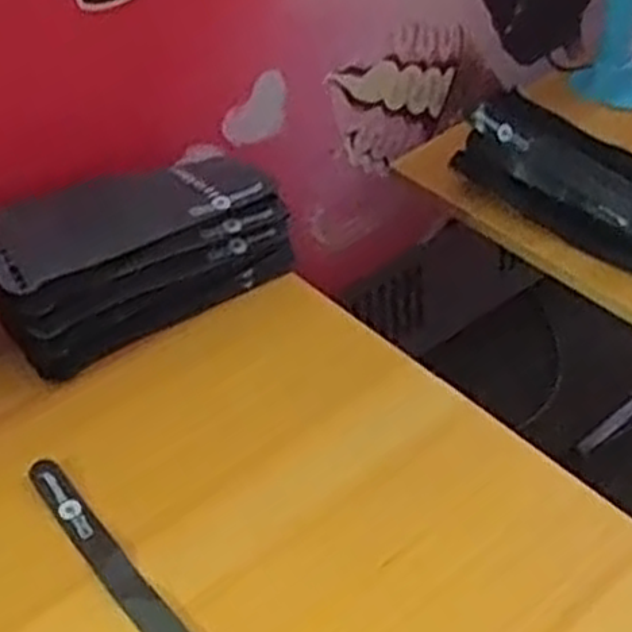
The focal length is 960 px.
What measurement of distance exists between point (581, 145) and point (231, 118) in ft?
0.931

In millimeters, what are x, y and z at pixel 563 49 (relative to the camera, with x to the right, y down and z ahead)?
(250, -267, 983)

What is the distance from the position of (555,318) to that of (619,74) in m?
0.450

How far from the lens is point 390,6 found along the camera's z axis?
2.783ft

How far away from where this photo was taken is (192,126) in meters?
0.831

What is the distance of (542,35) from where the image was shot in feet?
3.201

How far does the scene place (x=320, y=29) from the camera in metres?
0.810

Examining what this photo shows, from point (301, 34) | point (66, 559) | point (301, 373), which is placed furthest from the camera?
point (301, 34)

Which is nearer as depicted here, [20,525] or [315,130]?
[20,525]

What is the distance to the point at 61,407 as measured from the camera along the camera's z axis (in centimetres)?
65.3

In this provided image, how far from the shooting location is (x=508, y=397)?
4.497 ft

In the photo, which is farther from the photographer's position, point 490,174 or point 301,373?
point 490,174

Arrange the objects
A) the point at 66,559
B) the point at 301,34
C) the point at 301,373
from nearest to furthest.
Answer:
1. the point at 66,559
2. the point at 301,373
3. the point at 301,34

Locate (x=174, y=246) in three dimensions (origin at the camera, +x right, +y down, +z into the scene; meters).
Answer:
(-0.097, -0.047, 0.681)

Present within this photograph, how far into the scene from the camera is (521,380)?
135.7 cm

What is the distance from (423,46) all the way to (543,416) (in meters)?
0.638

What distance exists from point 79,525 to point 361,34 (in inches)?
19.17

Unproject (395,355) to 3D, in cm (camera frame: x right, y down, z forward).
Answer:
(5.3, 2.7, 64.1)

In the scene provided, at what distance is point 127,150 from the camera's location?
838 mm

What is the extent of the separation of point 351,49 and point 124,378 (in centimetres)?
35.9

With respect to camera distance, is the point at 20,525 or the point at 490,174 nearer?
the point at 20,525

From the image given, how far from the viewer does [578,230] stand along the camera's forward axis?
763mm

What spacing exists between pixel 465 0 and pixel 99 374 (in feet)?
1.619
